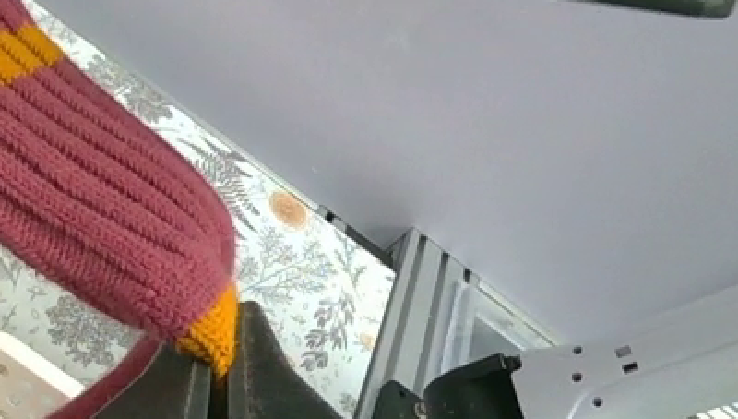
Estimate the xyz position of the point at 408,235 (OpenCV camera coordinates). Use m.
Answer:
(0.037, 0.027, 0.843)

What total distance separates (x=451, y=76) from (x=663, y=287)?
1.005 feet

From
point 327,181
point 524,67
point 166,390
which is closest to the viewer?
point 166,390

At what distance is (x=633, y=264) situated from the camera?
0.835m

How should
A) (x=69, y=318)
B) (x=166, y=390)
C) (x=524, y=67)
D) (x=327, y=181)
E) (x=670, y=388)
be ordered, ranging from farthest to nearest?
(x=327, y=181) → (x=524, y=67) → (x=69, y=318) → (x=670, y=388) → (x=166, y=390)

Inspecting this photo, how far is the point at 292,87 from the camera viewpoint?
783 millimetres

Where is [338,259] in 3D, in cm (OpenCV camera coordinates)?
(-3.1, 4.6, 73.9)

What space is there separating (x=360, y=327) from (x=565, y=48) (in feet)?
0.984

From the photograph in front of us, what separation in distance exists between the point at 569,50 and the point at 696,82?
0.107 metres

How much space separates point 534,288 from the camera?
869mm

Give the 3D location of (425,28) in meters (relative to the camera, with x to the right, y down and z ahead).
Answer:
(0.047, -0.162, 0.732)

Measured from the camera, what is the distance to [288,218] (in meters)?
0.733

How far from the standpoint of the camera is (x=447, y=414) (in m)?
0.513

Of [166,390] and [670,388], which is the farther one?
[670,388]

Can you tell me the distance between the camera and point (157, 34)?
30.16 inches

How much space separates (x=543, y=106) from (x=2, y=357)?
535 millimetres

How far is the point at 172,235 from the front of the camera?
114 millimetres

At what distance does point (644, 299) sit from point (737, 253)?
0.095 m

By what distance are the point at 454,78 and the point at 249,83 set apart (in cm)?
19.9

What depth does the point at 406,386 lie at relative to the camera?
2.255 ft

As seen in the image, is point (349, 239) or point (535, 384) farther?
point (349, 239)

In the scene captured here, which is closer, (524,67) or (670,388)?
(670,388)

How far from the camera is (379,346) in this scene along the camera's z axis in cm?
70.2
